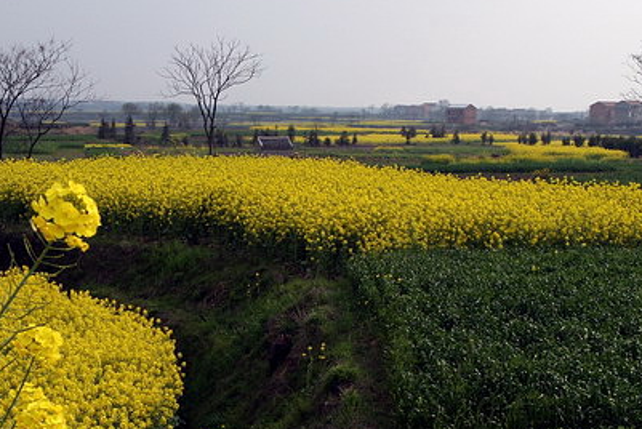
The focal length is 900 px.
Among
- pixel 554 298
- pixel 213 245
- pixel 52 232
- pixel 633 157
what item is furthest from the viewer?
pixel 633 157

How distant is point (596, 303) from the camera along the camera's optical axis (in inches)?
356

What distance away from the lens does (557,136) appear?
250 feet

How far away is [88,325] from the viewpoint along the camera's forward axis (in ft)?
36.3

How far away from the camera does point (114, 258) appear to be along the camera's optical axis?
15306 millimetres

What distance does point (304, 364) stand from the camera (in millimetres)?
9348

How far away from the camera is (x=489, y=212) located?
13902 mm

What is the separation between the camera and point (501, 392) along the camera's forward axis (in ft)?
23.2

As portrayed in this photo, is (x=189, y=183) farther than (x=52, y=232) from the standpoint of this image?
Yes

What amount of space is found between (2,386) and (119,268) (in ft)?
22.9

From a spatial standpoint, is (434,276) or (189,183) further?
(189,183)

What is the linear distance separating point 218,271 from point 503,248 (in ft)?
13.9

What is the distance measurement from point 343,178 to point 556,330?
10.8 m

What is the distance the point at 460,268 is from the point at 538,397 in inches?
155

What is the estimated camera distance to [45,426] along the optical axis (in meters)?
3.37

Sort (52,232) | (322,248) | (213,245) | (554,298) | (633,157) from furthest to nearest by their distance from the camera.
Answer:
(633,157), (213,245), (322,248), (554,298), (52,232)

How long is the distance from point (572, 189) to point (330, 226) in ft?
21.4

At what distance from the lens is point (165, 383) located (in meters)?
9.49

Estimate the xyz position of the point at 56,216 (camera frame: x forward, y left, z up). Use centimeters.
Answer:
(263, 78, -1)

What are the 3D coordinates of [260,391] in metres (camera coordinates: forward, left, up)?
(9.67, 0.67, -1.93)

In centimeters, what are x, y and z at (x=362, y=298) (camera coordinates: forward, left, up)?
(1033, -48, -97)

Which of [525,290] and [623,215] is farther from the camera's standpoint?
[623,215]

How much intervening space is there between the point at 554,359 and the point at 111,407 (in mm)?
3933
